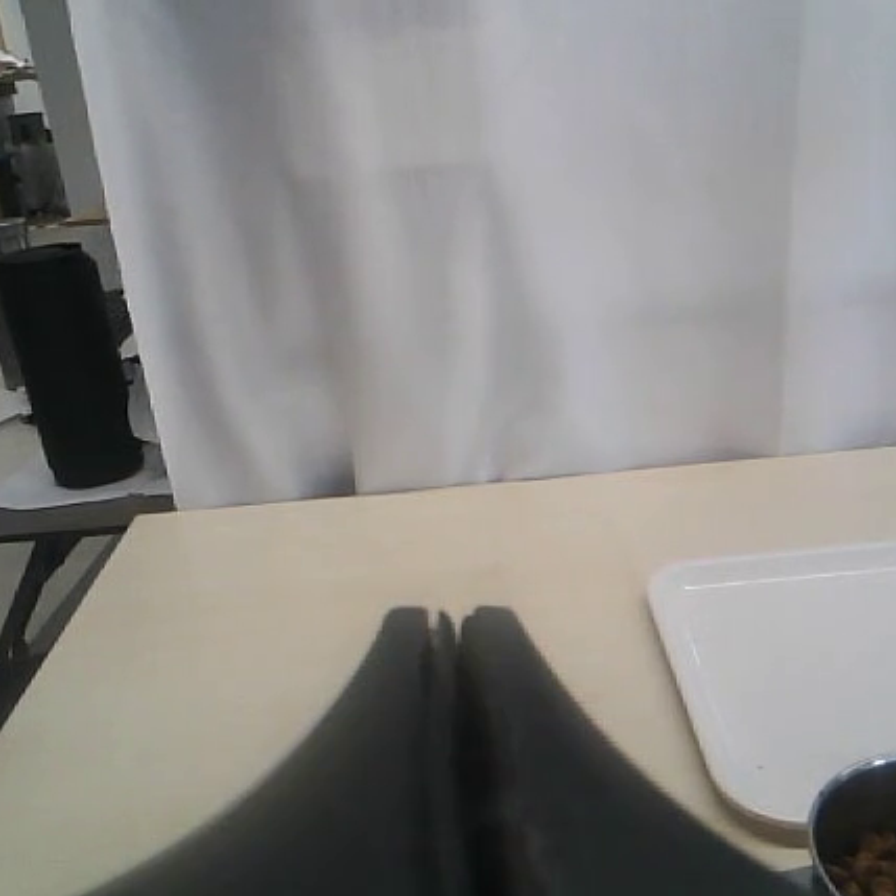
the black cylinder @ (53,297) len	199 mm
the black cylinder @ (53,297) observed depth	820 mm
